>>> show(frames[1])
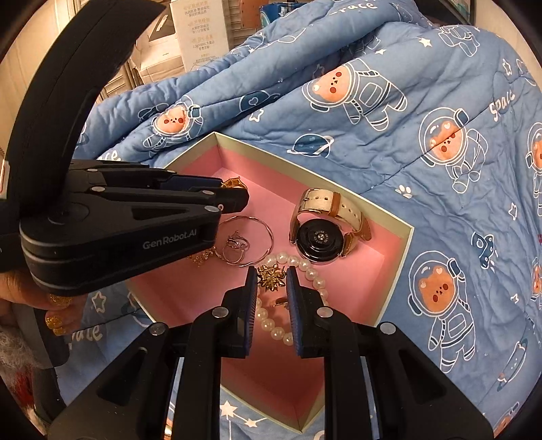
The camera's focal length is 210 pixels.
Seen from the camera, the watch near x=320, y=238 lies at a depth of 0.165 m.
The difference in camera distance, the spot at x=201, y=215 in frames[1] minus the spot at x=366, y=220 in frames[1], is -0.067 m.
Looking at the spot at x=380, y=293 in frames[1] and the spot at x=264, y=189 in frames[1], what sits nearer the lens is the spot at x=380, y=293 in frames[1].
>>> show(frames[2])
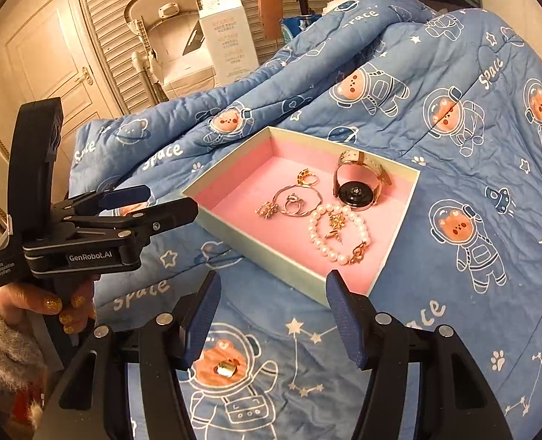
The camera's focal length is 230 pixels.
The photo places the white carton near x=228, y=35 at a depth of 0.419 m.
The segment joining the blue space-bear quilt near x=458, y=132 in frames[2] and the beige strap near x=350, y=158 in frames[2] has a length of 0.193 m.
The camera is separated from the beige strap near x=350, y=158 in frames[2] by 0.200 m.
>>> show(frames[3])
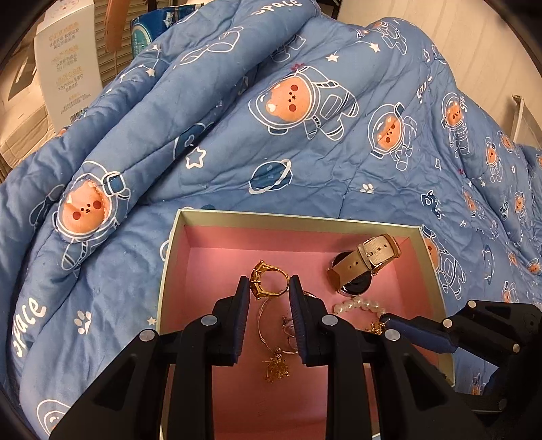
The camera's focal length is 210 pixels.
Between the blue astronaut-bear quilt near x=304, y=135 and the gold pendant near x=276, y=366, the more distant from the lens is the blue astronaut-bear quilt.
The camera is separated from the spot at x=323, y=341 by 0.070 m.
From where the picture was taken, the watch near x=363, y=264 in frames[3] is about 0.123 m away.
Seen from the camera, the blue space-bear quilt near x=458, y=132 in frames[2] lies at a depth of 0.215 m.
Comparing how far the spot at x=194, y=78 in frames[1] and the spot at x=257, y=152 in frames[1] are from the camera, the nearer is the spot at x=257, y=152 in frames[1].
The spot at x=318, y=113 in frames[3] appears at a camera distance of 0.175 m.
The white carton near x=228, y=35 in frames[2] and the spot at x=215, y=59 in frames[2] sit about 0.076 m from each other.
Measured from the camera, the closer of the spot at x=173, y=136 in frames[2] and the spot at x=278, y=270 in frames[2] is the spot at x=278, y=270 in frames[2].
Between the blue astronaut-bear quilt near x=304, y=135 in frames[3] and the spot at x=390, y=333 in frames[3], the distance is 0.189 m.
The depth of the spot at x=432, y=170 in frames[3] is 0.267 m.
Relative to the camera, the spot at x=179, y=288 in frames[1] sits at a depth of 0.153 m.
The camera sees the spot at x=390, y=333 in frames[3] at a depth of 0.064 m.
